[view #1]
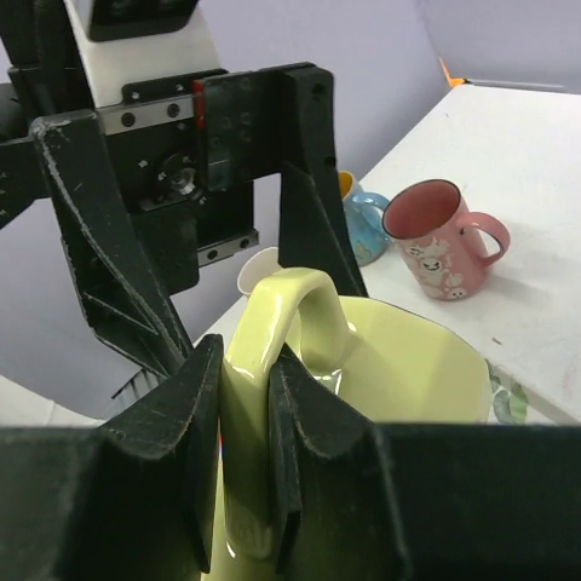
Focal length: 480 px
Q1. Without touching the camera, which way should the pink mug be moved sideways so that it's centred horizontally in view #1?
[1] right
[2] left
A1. 2

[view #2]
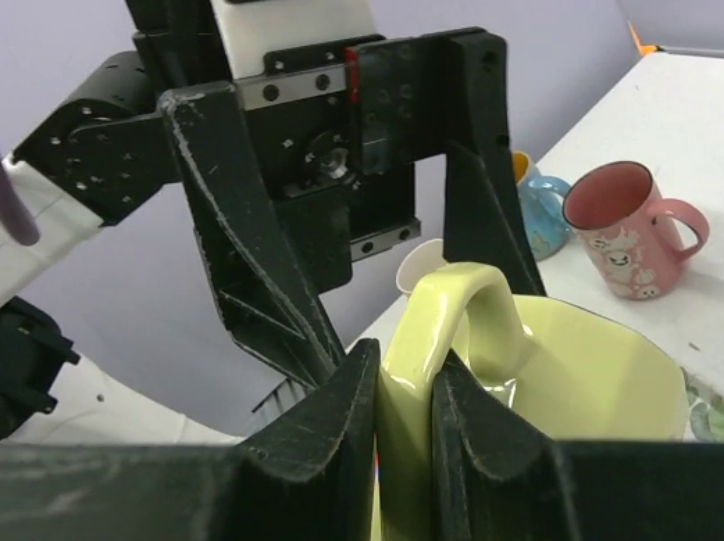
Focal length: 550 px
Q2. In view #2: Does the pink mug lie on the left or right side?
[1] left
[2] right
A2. 2

